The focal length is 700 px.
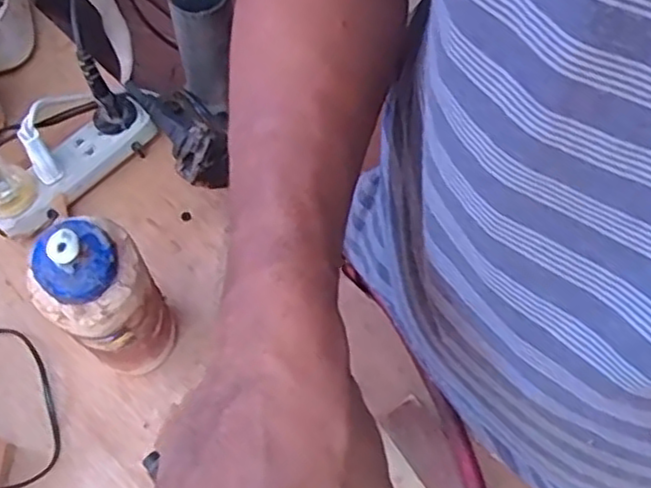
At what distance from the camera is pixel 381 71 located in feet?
1.07

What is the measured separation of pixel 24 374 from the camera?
50.0 centimetres

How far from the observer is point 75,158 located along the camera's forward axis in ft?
1.77

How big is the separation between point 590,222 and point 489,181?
34 millimetres

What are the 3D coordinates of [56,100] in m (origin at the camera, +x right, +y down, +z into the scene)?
(-0.215, -0.115, 0.534)

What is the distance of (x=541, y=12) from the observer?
0.669ft

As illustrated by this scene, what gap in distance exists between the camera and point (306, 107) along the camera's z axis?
296 millimetres

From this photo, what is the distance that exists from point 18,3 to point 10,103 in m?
0.09

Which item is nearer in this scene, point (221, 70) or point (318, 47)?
point (318, 47)

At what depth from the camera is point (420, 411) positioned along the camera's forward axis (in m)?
0.52

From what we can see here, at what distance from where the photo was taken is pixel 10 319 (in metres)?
0.52

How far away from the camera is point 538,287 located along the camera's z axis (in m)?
0.26

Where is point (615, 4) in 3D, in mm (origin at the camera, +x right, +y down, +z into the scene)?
(76, -63, 190)

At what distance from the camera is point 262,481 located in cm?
24.4

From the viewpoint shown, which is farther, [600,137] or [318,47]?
[318,47]

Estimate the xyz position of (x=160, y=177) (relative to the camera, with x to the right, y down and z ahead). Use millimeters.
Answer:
(-138, -56, 570)

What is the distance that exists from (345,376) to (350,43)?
0.483ft

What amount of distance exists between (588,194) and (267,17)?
16.1 cm

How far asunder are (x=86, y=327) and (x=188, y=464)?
121 millimetres

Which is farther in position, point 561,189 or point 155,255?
point 155,255

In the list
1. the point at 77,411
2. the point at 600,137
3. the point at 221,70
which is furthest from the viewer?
the point at 221,70

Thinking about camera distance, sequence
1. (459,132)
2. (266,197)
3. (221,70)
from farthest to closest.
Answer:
(221,70), (266,197), (459,132)

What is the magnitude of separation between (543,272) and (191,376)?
1.096 ft
